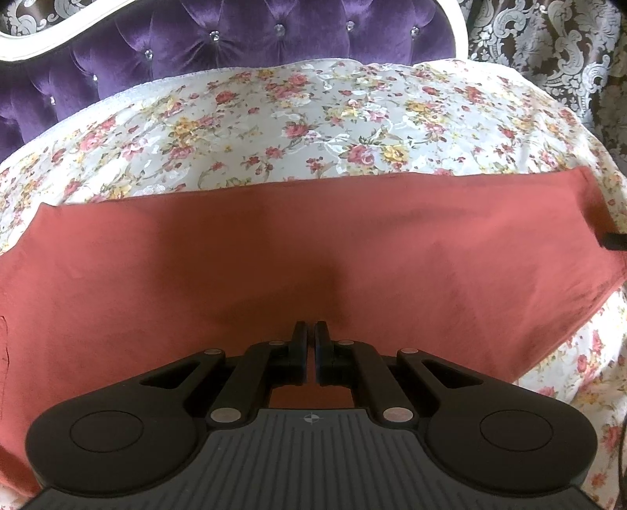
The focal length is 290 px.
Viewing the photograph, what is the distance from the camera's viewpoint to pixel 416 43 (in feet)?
1.126

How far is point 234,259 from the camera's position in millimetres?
191

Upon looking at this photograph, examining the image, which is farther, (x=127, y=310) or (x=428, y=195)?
(x=428, y=195)

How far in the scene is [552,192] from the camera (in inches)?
9.05

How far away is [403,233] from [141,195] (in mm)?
223

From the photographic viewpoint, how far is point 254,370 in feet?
0.262

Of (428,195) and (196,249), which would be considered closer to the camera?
(196,249)

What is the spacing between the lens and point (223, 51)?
315 mm

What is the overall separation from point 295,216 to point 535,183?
0.257 metres

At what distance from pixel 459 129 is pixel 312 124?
167 mm

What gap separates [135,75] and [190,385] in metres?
0.458

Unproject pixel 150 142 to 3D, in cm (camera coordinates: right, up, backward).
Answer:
(-17.1, 12.7, -25.8)

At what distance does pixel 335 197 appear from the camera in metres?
0.218

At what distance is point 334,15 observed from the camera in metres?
0.298

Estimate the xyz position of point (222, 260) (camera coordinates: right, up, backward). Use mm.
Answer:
(-60, 1, -190)

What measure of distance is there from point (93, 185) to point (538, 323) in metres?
0.425

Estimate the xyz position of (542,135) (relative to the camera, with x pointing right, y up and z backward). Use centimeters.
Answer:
(33.3, 18.2, -28.9)

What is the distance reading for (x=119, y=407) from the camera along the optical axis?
5.4 cm

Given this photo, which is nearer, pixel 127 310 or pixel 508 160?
pixel 127 310

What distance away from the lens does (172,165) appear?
0.241 metres

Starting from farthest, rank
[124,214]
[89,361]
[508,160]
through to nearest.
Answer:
1. [508,160]
2. [124,214]
3. [89,361]

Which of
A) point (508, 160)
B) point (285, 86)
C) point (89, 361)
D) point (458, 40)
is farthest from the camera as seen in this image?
point (458, 40)

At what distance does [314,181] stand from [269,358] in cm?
16.7
